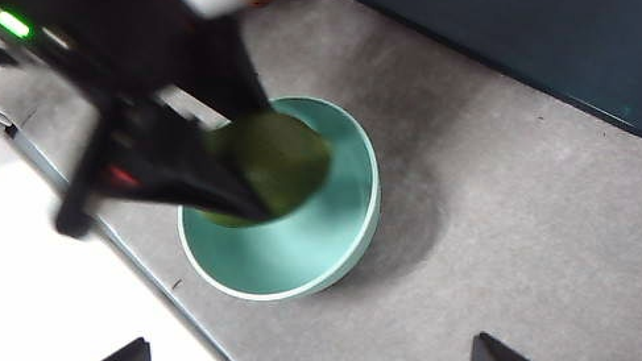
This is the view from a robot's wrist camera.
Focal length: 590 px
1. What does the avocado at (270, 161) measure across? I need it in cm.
4.9
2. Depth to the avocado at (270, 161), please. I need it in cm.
27.1
